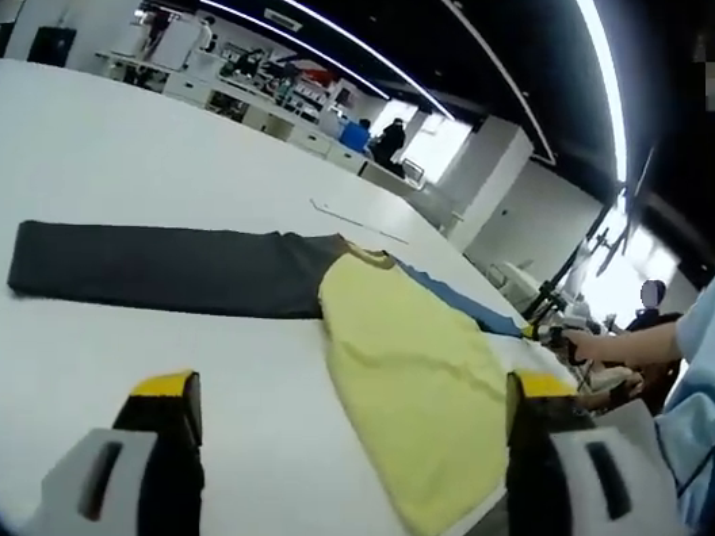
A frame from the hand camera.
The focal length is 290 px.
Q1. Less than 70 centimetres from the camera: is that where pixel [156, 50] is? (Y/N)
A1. N.

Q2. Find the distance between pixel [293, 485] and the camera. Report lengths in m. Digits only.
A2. 0.133

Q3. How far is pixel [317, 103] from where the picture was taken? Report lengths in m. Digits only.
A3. 5.304

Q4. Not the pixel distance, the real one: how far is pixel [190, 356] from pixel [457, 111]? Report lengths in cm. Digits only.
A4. 594.4

